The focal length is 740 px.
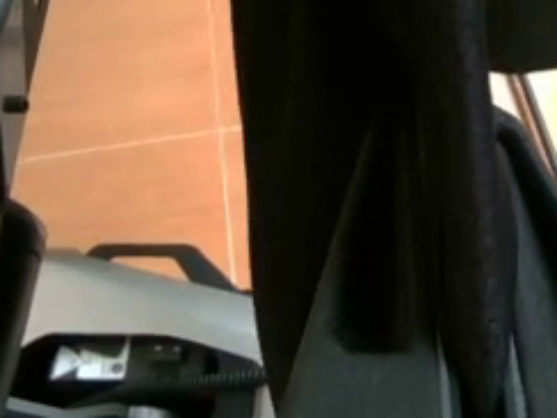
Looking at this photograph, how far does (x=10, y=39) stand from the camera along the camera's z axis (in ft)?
1.402

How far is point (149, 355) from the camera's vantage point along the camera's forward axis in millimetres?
1000

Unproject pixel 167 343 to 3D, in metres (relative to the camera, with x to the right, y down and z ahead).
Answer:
(-0.139, 0.174, 1.010)

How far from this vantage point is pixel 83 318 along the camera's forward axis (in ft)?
3.284

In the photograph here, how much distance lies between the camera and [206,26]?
58.95 inches

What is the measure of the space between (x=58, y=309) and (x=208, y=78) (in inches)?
23.35

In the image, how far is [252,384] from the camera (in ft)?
3.039

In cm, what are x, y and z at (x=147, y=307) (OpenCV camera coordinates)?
(-16.7, 12.8, 102.2)

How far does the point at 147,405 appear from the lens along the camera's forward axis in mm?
968

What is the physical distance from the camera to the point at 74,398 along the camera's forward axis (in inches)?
38.96

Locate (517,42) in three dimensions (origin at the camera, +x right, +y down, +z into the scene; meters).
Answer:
(0.211, -0.147, 0.621)

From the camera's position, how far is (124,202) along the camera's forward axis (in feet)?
4.383

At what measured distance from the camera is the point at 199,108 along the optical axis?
4.619ft

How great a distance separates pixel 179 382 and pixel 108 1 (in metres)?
0.909
